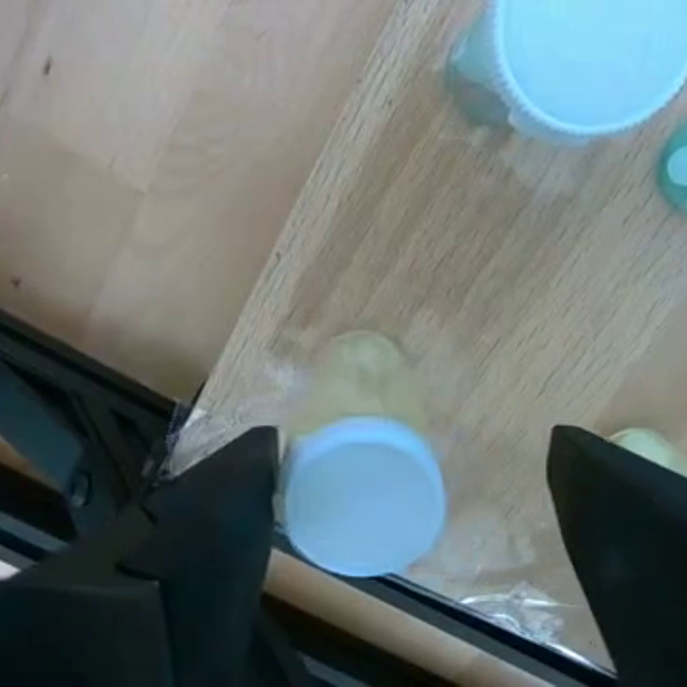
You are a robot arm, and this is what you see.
Q: Side offset from my fingertips to the cap @ [361, 485] in cm?
A: 0.9 cm to the left
